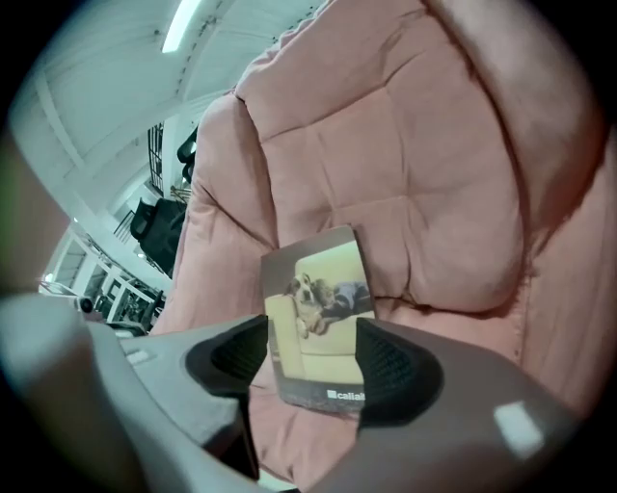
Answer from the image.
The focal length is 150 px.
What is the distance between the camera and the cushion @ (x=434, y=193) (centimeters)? 11.5cm
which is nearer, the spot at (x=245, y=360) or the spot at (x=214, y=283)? The spot at (x=245, y=360)
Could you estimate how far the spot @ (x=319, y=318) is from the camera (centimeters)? 17.7cm
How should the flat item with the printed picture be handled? Grip it gently by its edges so it doesn't bend or get scratched.
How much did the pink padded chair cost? Can't tell from the photo
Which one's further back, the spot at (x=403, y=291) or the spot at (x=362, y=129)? The spot at (x=403, y=291)
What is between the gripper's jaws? A flat card with a dog picture
